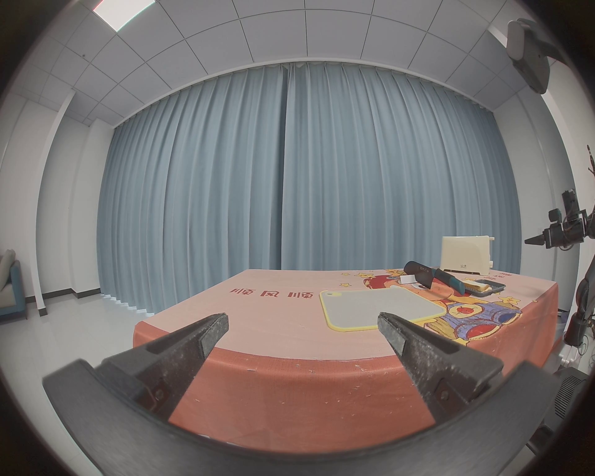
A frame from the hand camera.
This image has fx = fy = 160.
The 3D distance between point (381, 206) and point (330, 188) comes to 43 centimeters.
From the lens, point (335, 224) is about 121 centimeters away.
Point (381, 206) sits 118 centimeters from the camera.
distance from point (332, 154) to point (221, 107) is roughly 128 centimeters
The camera depth at point (330, 188) is 122 centimeters.
The estimated distance from point (335, 224) to point (199, 217) is 118 centimeters.
